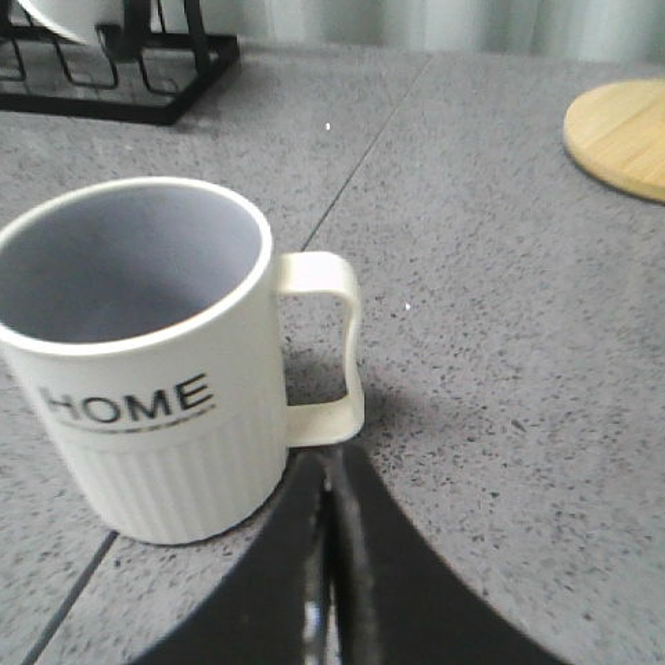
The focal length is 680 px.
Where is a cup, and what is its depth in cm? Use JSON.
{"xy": [123, 298], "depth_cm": 22.8}
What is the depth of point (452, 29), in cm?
54.3
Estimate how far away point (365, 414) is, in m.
0.267
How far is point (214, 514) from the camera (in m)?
0.221
